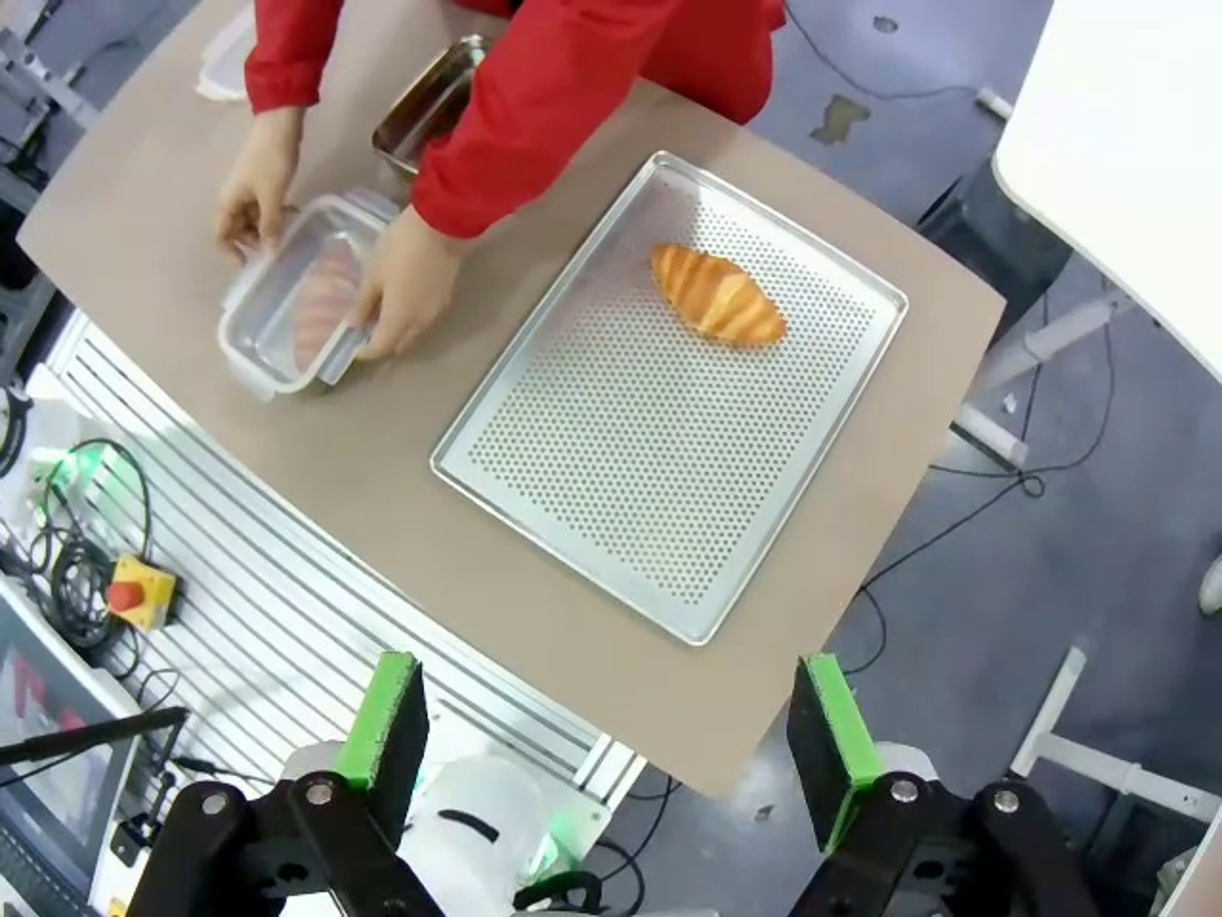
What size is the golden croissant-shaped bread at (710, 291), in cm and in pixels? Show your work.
Actual span ≈ 13.5 cm
Edge pixels: (663, 244), (763, 344)
Apparent span = √((763 − 663)² + (344 − 244)²) = 141 px
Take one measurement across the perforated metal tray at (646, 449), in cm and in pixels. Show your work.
Actual span ≈ 30.9 cm
Edge pixels: (541, 301), (811, 479)
Apparent span = √((811 − 541)² + (479 − 301)²) = 323 px
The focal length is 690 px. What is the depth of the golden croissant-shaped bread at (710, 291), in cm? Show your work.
Distance from the camera = focal length × actual span ÷ apparent span = 690 × 13.5 ÷ 141 = 66.1 cm
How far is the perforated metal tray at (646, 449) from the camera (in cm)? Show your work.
Distance from the camera = focal length × actual span ÷ apparent span = 690 × 30.9 ÷ 323 = 66.0 cm
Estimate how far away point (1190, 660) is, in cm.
144.7
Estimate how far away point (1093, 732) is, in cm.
143.3
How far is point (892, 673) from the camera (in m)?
1.48
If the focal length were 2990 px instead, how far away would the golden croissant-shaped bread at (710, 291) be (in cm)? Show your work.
Distance from the camera = focal length × actual span ÷ apparent span = 2990 × 13.5 ÷ 141 = 286.3 cm
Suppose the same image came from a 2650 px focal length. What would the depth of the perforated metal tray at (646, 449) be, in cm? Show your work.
Distance from the camera = focal length × actual span ÷ apparent span = 2650 × 30.9 ÷ 323 = 253.5 cm
